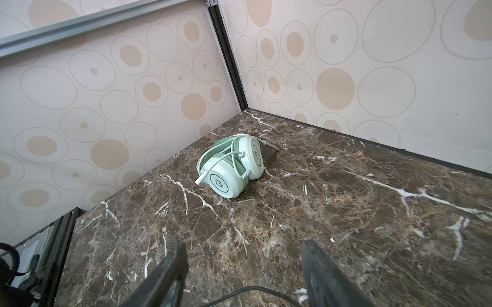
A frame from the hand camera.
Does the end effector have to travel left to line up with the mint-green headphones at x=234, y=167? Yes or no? Yes.
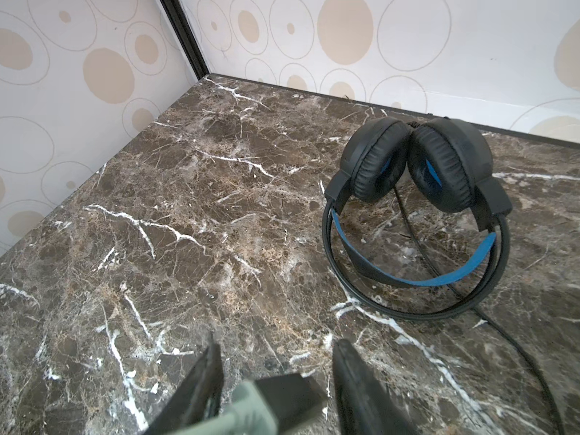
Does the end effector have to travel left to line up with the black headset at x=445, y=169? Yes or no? No.
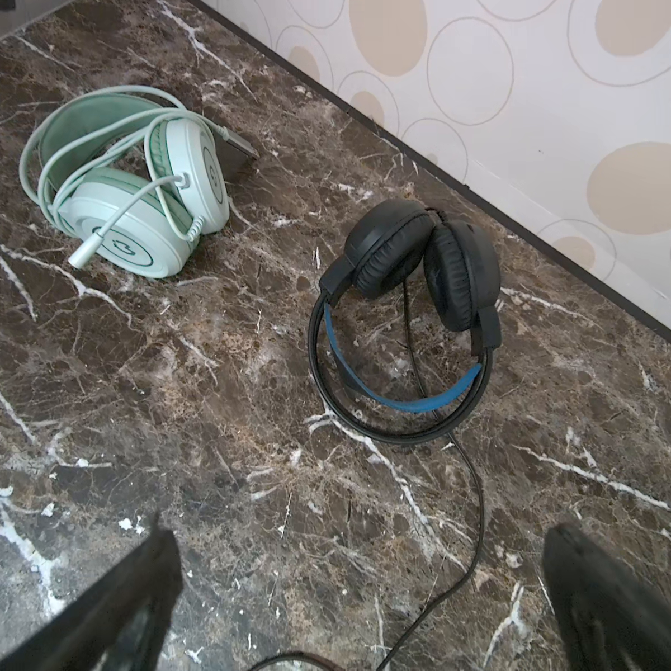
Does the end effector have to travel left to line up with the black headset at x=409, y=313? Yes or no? No.
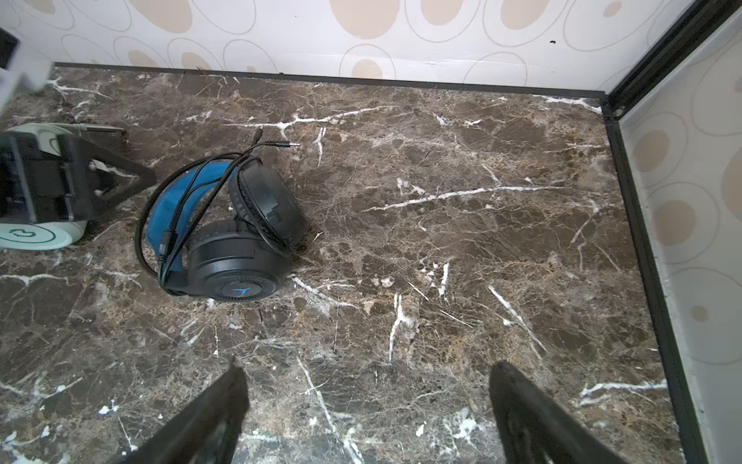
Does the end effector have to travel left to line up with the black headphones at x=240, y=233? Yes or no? Yes.
